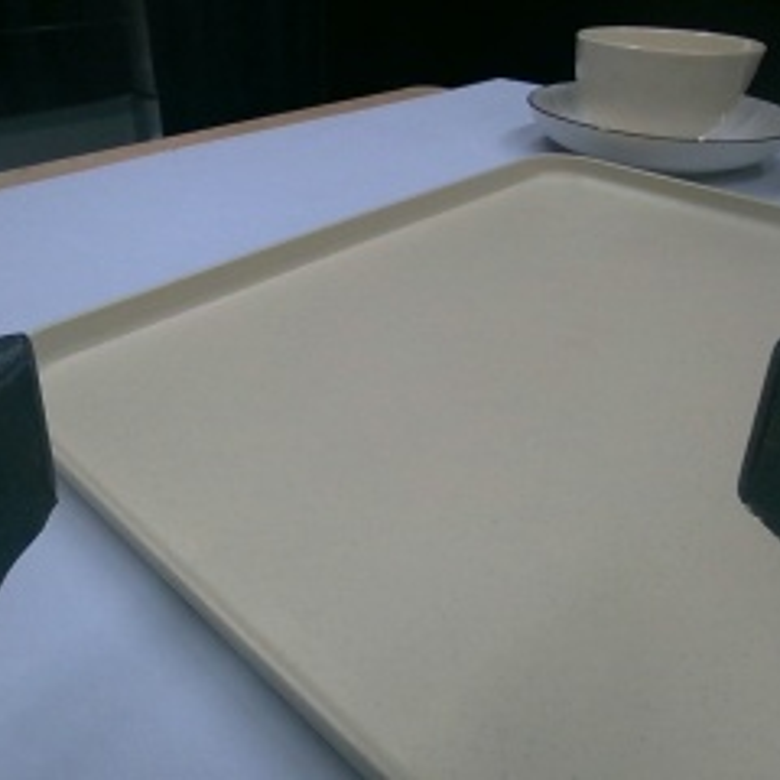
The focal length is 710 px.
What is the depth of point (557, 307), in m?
0.305
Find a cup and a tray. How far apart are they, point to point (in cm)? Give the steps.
Cup: pixel (664, 79), depth ≈ 46.0 cm
Tray: pixel (401, 427), depth ≈ 23.4 cm
Difference across the image ≈ 28.7 cm
Depth difference = 46.0 − 23.4 = 22.6 cm
Straight-line distance = √(difference across the image² + depth difference²) = √(28.7² + 22.6²) = 36.5 cm
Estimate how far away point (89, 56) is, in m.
1.496
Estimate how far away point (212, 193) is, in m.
0.419
